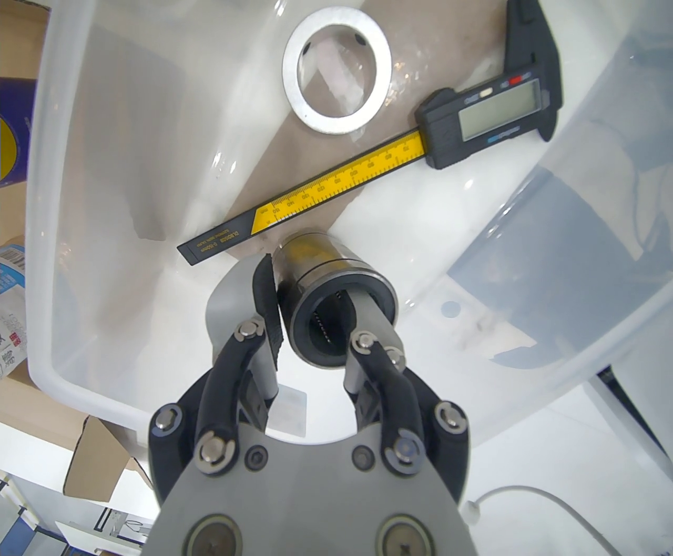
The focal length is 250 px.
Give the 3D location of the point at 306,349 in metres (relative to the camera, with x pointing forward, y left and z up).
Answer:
(0.121, 0.006, -0.033)

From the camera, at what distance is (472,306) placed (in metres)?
0.196

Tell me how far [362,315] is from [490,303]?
0.148 metres

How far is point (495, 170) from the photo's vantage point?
144mm

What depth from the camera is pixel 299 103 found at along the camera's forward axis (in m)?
0.117

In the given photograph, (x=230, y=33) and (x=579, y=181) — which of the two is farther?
(x=579, y=181)

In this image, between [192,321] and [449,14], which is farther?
[192,321]

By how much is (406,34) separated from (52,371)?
224 mm

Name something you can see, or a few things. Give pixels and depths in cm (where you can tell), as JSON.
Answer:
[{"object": "flat metal ring", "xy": [337, 68]}, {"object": "steel cylindrical bearing", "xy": [329, 270], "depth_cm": 11.4}, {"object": "clear plastic bin", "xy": [57, 209]}]

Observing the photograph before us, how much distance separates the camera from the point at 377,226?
0.537 feet

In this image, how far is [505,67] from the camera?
0.112 m

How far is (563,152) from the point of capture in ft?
0.443

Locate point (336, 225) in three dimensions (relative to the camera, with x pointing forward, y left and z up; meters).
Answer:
(0.163, -0.012, 0.036)

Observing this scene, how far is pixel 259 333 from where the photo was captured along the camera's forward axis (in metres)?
0.095

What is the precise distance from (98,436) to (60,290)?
17.7 cm

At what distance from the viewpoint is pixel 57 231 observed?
7.7 cm

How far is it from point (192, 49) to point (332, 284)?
0.445ft

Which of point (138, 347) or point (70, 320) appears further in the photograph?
point (138, 347)
